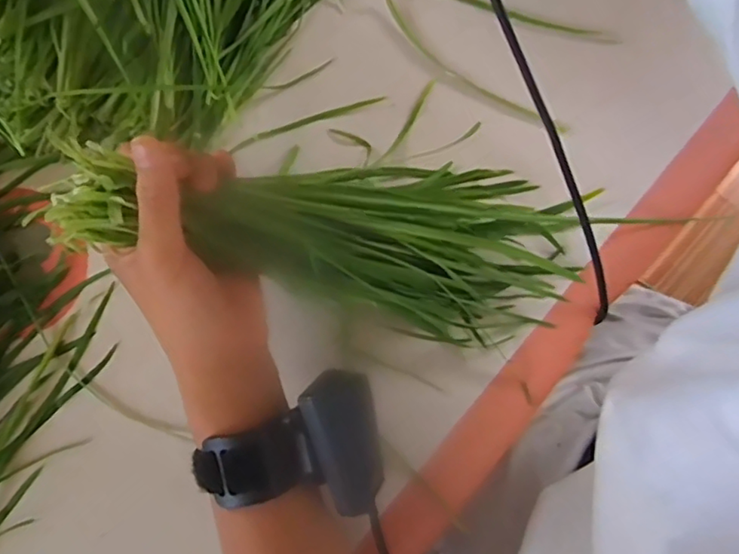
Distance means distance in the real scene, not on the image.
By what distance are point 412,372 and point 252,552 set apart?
13.7cm

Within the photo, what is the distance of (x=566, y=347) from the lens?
380 mm

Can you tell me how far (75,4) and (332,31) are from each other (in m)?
0.164

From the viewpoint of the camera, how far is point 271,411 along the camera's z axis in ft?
1.007

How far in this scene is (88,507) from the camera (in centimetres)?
33.6

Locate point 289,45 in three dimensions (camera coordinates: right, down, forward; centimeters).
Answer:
(-5.6, -16.0, 40.6)

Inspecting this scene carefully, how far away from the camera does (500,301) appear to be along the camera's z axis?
373 millimetres

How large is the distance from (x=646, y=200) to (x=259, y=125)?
255 mm

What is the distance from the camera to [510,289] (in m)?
0.376

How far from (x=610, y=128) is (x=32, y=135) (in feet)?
1.209

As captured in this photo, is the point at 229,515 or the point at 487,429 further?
the point at 487,429

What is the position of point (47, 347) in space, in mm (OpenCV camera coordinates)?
(-196, 43, 346)

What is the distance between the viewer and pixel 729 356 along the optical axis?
240mm

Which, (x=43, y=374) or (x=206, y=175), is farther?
(x=43, y=374)

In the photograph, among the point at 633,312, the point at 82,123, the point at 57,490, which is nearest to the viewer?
the point at 57,490

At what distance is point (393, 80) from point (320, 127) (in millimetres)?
60

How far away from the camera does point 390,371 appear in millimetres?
360

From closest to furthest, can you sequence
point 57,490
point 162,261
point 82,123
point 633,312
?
point 162,261
point 57,490
point 82,123
point 633,312

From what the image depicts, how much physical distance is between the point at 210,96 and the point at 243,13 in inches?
2.67

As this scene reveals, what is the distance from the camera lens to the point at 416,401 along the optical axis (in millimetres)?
359

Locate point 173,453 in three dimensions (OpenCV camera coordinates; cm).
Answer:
(-12.0, 10.7, 35.0)

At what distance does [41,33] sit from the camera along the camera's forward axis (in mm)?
331
